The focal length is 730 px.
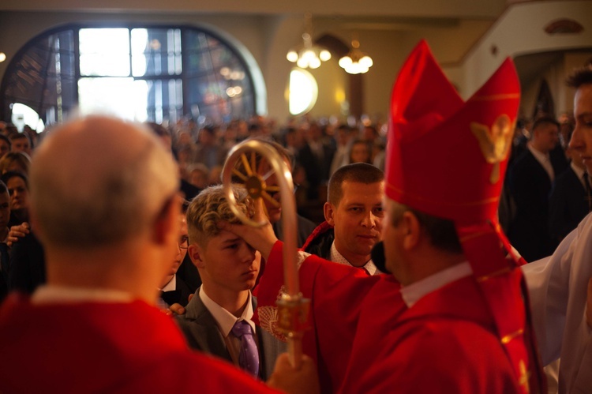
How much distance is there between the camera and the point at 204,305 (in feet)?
7.88

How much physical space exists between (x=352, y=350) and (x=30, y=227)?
254cm

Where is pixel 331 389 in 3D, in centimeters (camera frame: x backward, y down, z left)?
(-222, 59, -11)

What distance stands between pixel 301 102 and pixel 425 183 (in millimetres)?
21345

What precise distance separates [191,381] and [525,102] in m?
17.5

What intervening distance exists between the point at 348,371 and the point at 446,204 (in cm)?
51

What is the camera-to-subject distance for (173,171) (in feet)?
4.03

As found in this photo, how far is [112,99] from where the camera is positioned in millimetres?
1293

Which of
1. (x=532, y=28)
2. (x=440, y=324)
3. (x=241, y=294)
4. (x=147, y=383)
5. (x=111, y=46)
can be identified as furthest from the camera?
(x=111, y=46)

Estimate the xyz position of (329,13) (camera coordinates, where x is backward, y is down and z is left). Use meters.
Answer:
(-16.53, -4.17, -0.76)

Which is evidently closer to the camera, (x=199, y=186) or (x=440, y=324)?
(x=440, y=324)

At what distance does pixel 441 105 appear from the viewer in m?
1.76

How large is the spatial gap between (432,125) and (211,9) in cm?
1505

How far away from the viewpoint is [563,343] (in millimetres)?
2479

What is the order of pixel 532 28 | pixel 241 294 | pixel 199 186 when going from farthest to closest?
pixel 532 28
pixel 199 186
pixel 241 294

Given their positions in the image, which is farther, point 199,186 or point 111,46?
point 111,46

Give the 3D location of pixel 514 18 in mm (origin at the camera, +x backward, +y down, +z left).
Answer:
(-15820, -3871, -4736)

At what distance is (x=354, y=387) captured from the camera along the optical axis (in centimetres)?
180

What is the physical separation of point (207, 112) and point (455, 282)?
1989 cm

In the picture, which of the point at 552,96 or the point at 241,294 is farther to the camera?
the point at 552,96

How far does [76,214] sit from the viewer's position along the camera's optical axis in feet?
3.66

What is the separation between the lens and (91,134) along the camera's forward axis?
114cm

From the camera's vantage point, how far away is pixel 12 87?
16781 millimetres
